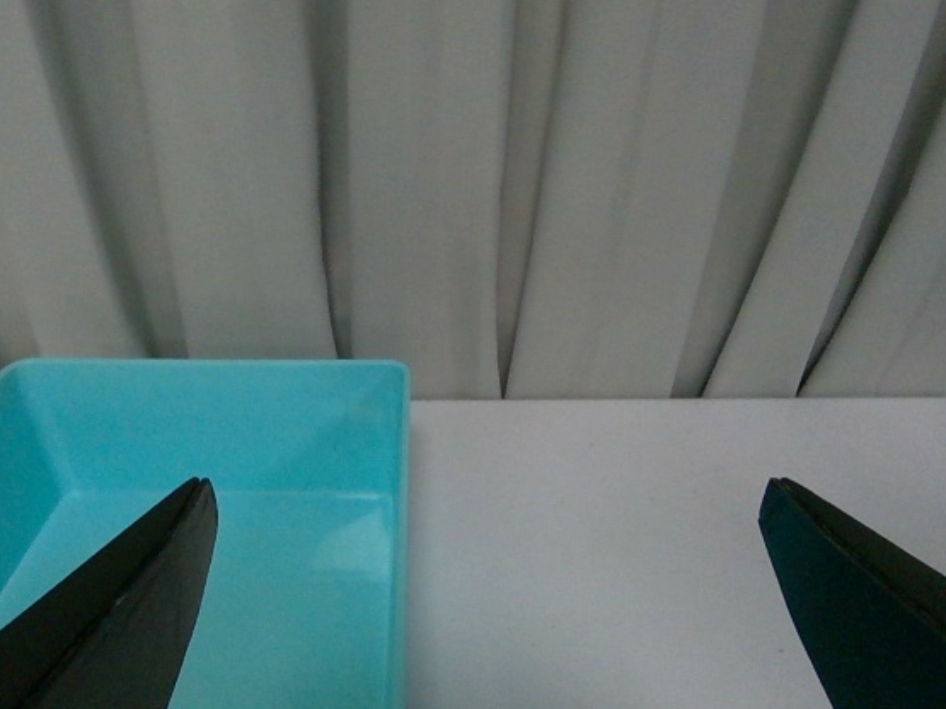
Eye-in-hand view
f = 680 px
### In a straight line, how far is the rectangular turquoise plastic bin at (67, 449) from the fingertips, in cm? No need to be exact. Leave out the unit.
41

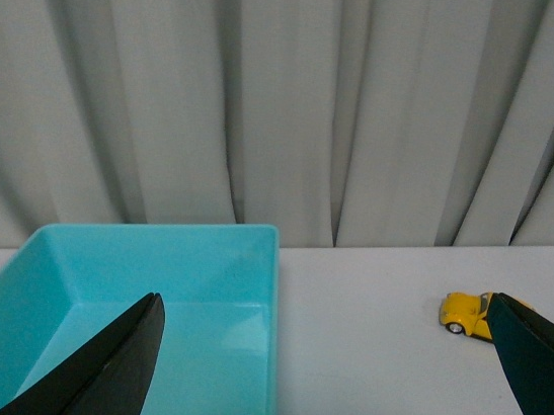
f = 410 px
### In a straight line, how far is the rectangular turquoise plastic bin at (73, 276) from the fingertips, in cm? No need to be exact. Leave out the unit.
41

